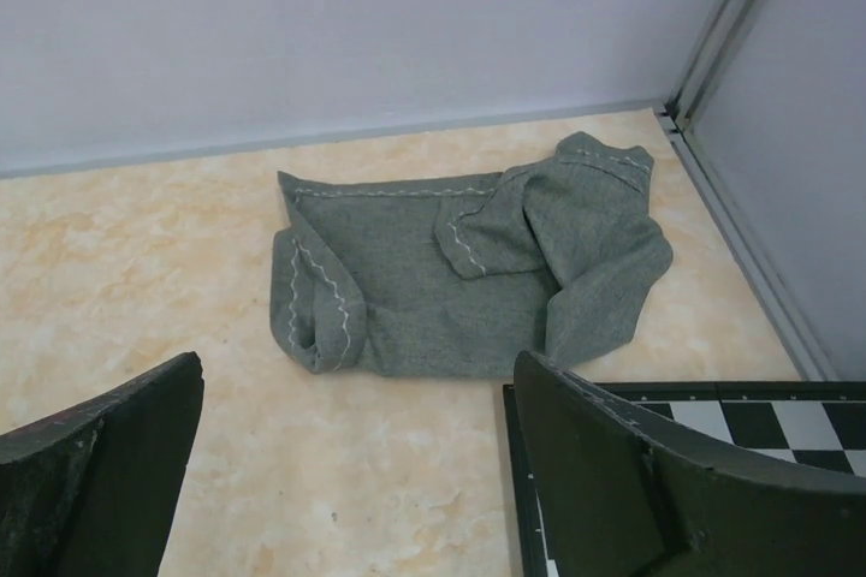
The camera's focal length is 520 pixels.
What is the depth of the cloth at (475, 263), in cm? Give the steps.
Actual span: about 35.0 cm
Opposite edges: (271, 291), (664, 238)
Apparent span = sqrt((664 - 271)^2 + (291 - 238)^2) = 397 px
Distance = focal length * actual span / apparent span = 520 * 35.0 / 397 = 45.8 cm
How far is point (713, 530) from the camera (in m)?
0.064
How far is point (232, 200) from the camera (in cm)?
55.8
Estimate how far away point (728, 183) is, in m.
0.560
